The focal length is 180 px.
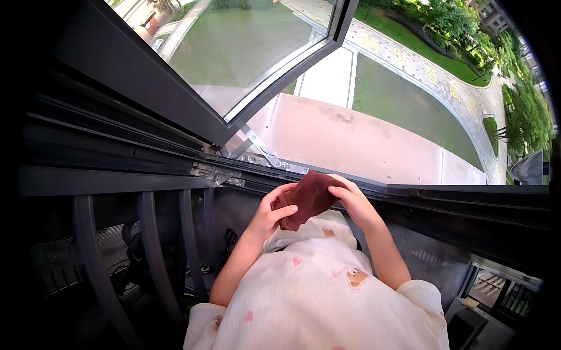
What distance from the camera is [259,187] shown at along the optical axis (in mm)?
488

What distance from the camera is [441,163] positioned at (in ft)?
5.573

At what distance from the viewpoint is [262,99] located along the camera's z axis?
15.90 inches

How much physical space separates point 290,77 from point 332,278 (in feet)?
1.485

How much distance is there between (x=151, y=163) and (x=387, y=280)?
54.8 centimetres

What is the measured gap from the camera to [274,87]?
1.321 ft

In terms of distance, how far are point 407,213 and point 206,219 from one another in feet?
1.672

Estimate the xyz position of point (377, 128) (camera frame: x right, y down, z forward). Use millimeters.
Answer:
(959, -566, 1739)

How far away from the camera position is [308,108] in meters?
1.742

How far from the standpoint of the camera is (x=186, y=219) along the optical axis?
1.050 ft

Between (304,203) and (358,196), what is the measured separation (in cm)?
9.5

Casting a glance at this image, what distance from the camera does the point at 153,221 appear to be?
0.696ft

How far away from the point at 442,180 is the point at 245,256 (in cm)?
249.8

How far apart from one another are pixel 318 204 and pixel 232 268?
0.214 meters

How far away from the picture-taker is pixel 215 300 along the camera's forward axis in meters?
0.285

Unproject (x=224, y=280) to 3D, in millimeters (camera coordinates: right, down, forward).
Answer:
(-133, 205, 307)

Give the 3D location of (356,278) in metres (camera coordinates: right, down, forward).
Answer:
(0.089, 0.133, 0.202)

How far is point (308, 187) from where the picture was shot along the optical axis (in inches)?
11.78
